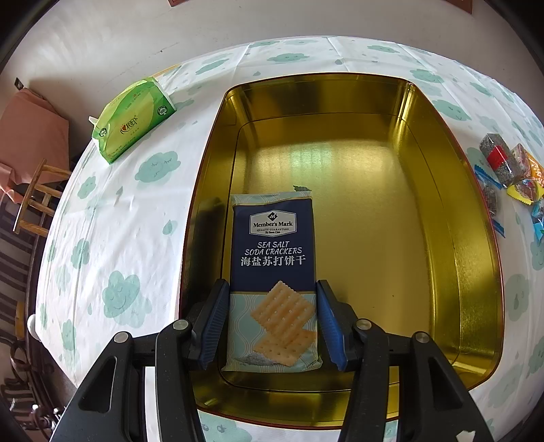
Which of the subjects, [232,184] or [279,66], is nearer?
[232,184]

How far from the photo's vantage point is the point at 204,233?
0.395 ft

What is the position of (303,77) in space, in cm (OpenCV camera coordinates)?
(2.8, -13.3, 14.4)

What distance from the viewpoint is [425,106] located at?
11.4 cm

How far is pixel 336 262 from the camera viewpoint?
0.134 metres

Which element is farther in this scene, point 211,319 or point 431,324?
point 431,324

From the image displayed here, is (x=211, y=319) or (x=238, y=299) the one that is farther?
(x=238, y=299)

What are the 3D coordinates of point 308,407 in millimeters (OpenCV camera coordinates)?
(24, 113, 98)

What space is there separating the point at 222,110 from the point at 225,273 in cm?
12.7

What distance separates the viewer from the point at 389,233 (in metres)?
0.133

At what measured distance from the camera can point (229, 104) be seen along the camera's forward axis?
15.6 cm

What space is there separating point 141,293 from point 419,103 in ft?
0.971

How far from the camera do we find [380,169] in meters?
0.153

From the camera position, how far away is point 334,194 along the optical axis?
153 millimetres

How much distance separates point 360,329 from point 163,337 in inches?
2.97

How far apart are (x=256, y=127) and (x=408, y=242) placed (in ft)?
0.559

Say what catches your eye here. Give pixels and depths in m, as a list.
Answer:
- open gold tin (439, 211): 0.127 m
- green tissue pack (133, 119): 0.216 m

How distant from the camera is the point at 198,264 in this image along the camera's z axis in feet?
0.361
